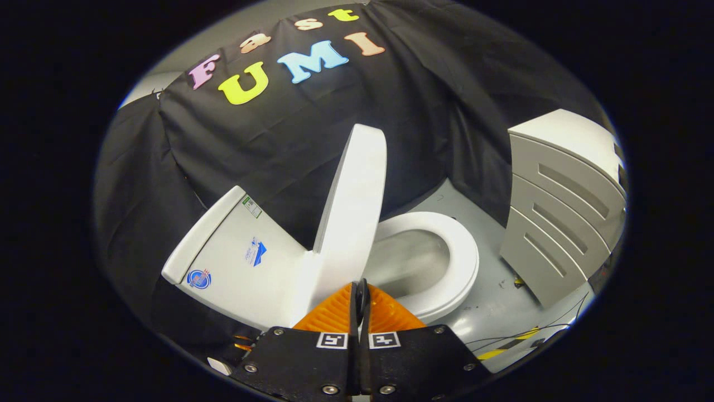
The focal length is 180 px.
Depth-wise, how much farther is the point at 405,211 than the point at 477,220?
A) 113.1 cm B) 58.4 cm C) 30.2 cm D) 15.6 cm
C)
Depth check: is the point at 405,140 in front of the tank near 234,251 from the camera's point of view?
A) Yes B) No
B)
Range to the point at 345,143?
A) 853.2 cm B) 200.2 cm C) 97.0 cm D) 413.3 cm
C)
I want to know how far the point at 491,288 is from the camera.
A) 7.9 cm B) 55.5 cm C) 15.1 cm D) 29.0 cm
B)
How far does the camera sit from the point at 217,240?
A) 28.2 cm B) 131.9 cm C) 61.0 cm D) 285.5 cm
A)
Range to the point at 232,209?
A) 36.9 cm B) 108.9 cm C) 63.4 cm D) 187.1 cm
A)
